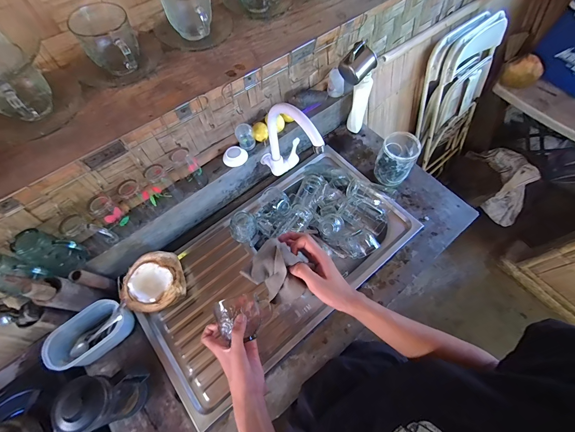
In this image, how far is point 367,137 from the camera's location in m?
0.955

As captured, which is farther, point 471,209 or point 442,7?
point 442,7

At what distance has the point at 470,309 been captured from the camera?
154.8 cm

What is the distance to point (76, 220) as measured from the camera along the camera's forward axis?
0.598 metres

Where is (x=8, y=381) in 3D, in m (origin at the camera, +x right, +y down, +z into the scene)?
(-0.717, 0.425, 0.702)

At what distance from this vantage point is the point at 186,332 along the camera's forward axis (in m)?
0.700

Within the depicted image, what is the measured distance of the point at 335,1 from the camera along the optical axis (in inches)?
22.31

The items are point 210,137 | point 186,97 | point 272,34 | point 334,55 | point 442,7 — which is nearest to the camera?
point 186,97

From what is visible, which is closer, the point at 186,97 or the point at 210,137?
the point at 186,97

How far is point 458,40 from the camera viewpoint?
3.546 ft

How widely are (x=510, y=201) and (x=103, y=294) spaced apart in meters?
2.073

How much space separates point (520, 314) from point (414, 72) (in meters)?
1.409

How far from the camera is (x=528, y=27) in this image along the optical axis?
1480 millimetres

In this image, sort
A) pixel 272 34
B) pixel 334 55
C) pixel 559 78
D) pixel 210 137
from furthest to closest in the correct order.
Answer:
pixel 559 78 > pixel 334 55 > pixel 210 137 > pixel 272 34

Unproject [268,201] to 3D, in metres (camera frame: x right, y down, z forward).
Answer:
(-0.056, -0.045, 0.824)

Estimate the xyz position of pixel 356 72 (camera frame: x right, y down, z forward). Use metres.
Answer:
(0.158, -0.329, 0.630)

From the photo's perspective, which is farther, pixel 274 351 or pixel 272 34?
pixel 274 351

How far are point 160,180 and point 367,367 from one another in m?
0.606

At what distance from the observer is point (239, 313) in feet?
1.438

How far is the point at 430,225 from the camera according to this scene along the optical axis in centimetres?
79.6

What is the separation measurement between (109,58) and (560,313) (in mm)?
2194

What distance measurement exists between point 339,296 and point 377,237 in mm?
426

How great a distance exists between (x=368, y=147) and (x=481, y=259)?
46.69 inches
